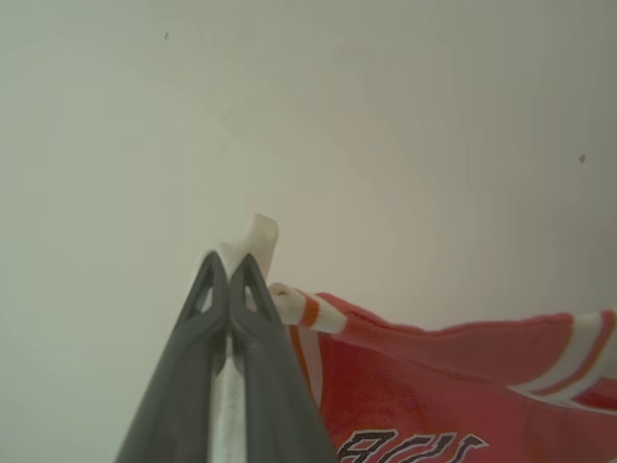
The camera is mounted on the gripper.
**Along the optical axis, what's the offset from the spot at pixel (585,275) to the spot at pixel (251,150)?**
5.7 centimetres

**How far away does the spot at pixel (429,98) sit from the point where this was shot?**
36.1 centimetres

**From where this photo was taken, how far away is the spot at pixel (613,270)?**
34.8 centimetres

**So how far is the spot at pixel (251,150) from the spot at pixel (429,98)?**
17.5 centimetres

**Guess how far the spot at pixel (531,185) is from the lens.**
35.2 centimetres

